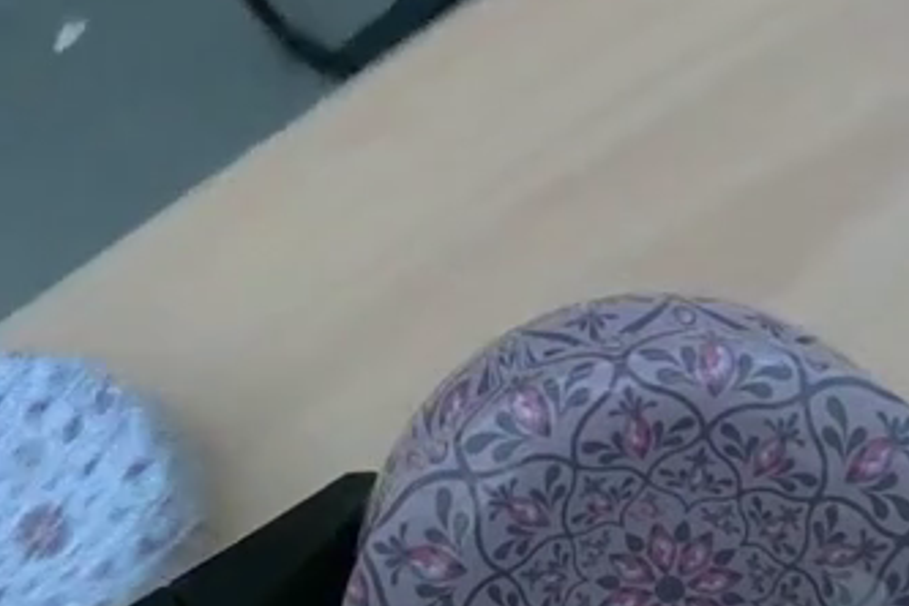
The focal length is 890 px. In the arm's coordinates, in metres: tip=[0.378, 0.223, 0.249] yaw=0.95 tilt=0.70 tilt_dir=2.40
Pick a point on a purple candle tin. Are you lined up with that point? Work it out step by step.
Purple candle tin: pixel (686, 569)
Where the gripper would land if it went straight down: (632, 499)
Error right in the picture ≈ -0.003 m
Error up in the picture ≈ -0.012 m
Picture right, in the arm's axes = (cos(yaw), sin(yaw)) = (cos(0.95), sin(0.95)) = (0.582, 0.813)
Picture up, in the arm's axes = (-sin(yaw), cos(yaw)) = (-0.813, 0.582)
Move = error right × picture right + error up × picture up = -0.003 × (0.582, 0.813) + (-0.012) × (-0.813, 0.582) = (0.008, -0.009) m
Target = tip + move = (0.378, 0.223) + (0.008, -0.009) = (0.386, 0.214) m
Distance to move = √(0.008² + (-0.009)²) = 0.012 m
Lined up (within 0.02 m)? 0.012 < 0.02, so yes
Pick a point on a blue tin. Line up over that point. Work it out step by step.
Blue tin: pixel (9, 509)
Where the gripper would land if it went straight down: (632, 499)
Error right in the picture ≈ -0.105 m
Error up in the picture ≈ 0.007 m
Picture right, in the arm's axes = (cos(yaw), sin(yaw)) = (cos(0.95), sin(0.95)) = (0.582, 0.813)
Picture up, in the arm's axes = (-sin(yaw), cos(yaw)) = (-0.813, 0.582)
Move = error right × picture right + error up × picture up = -0.105 × (0.582, 0.813) + 0.007 × (-0.813, 0.582) = (-0.067, -0.081) m
Target = tip + move = (0.378, 0.223) + (-0.067, -0.081) = (0.311, 0.142) m
Distance to move = √((-0.067)² + (-0.081)²) = 0.105 m
Lined up already (within 0.02 m)? 0.105 ≥ 0.02, so no
